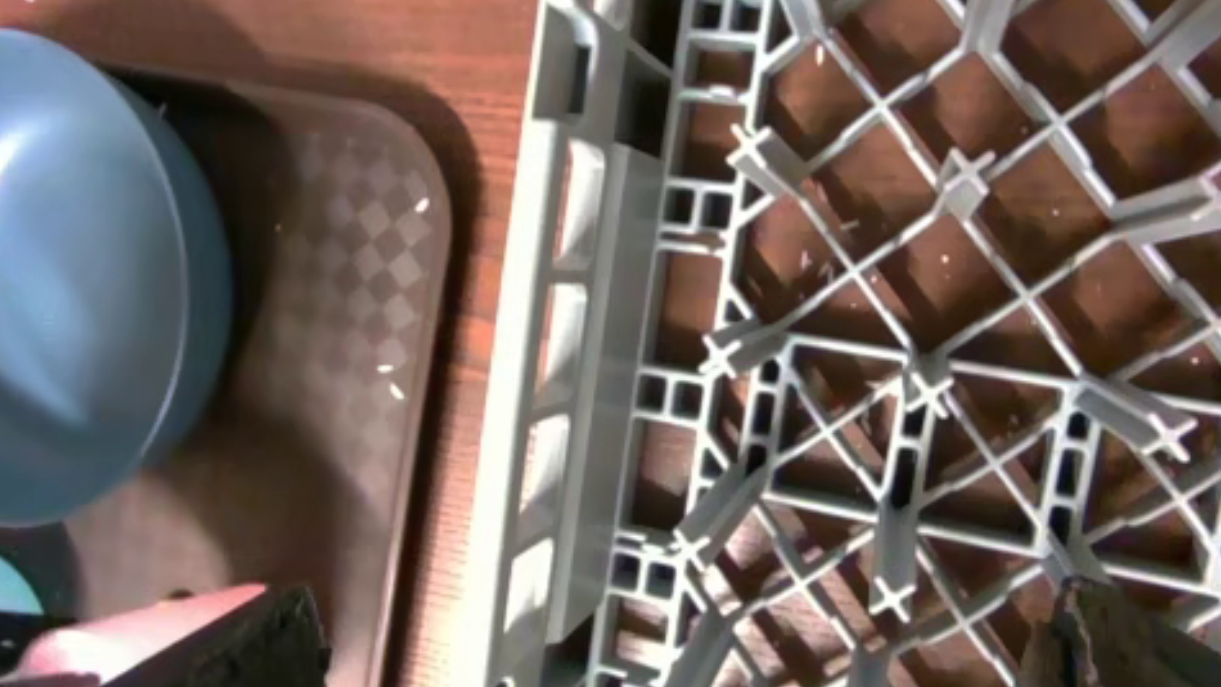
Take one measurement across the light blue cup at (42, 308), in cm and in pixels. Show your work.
Actual span ≈ 19.7 cm
Edges: (42, 39), (42, 521)
Span in the image = 521 - 39 = 482 px
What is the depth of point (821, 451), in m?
0.289
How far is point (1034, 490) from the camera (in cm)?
26.9
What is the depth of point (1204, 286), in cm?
25.5
